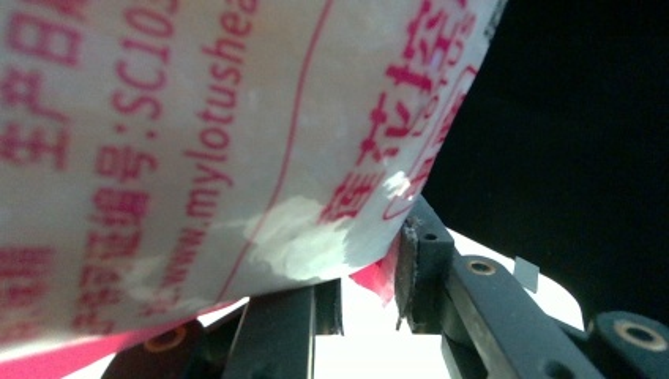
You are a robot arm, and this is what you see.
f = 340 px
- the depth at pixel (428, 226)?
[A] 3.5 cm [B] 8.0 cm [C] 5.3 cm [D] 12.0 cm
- B
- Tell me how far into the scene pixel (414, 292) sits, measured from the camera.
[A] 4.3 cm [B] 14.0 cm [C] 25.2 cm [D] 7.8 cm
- D
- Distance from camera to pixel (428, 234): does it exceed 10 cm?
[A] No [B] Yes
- A
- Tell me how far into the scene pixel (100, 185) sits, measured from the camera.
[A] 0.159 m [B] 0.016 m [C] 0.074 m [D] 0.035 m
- D
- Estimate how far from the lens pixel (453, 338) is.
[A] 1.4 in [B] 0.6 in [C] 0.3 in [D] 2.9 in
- D
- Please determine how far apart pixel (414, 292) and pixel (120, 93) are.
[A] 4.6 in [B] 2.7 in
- B
